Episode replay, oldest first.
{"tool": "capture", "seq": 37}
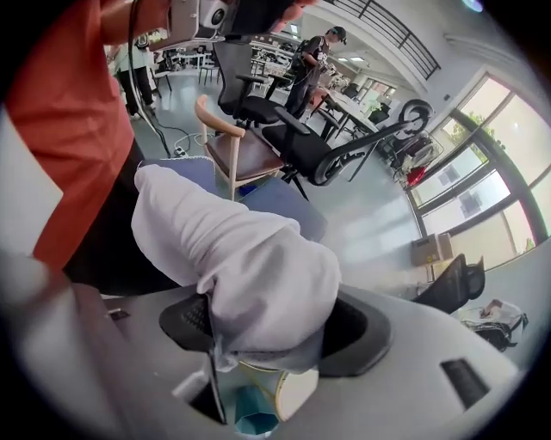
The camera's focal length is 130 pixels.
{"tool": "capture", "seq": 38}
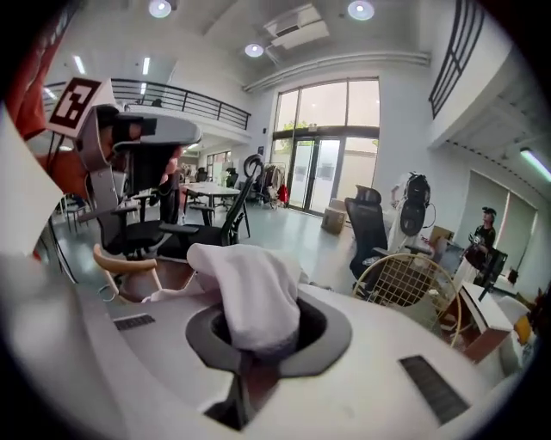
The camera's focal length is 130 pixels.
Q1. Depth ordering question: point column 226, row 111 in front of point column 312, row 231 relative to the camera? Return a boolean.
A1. false

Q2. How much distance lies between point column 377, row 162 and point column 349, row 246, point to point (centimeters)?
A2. 223.9 centimeters

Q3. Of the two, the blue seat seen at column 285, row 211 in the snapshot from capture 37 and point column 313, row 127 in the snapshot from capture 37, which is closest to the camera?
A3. the blue seat seen at column 285, row 211 in the snapshot from capture 37

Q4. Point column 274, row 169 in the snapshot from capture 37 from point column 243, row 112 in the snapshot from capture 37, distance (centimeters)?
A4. 71.3 centimeters

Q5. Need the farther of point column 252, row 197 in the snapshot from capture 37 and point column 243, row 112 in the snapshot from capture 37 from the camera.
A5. point column 243, row 112 in the snapshot from capture 37

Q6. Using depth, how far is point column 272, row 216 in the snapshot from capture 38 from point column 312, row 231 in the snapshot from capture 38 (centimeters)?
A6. 125.8 centimeters

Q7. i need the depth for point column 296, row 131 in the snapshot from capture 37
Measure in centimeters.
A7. 60.5 centimeters

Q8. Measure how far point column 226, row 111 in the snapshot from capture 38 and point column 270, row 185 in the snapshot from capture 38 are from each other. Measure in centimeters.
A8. 357.0 centimeters

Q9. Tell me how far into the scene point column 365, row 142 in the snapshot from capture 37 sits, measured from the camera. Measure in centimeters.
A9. 50.4 centimeters

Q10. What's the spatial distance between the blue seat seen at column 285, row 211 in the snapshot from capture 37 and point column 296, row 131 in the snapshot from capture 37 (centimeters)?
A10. 42.9 centimeters

